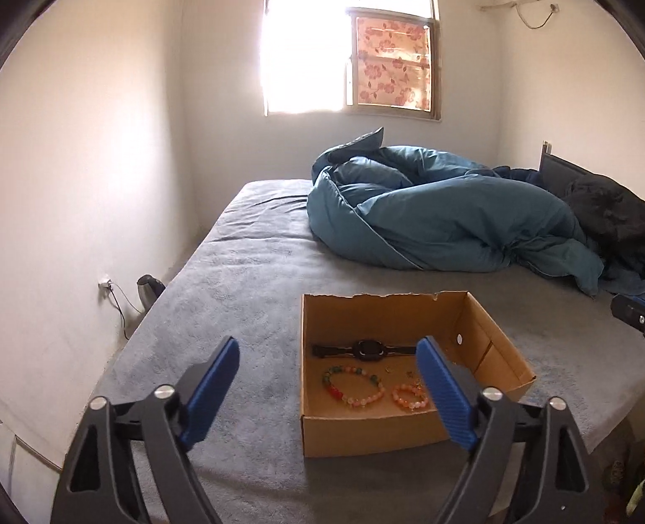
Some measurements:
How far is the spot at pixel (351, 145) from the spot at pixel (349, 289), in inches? 24.6
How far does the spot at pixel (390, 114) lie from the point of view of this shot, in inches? 68.0
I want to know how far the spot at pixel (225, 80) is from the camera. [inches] 59.9
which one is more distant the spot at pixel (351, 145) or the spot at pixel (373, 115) spot at pixel (373, 115)
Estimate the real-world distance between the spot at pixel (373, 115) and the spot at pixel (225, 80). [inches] 46.4
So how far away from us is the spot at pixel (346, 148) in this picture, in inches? 36.9
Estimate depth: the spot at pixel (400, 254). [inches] 26.3
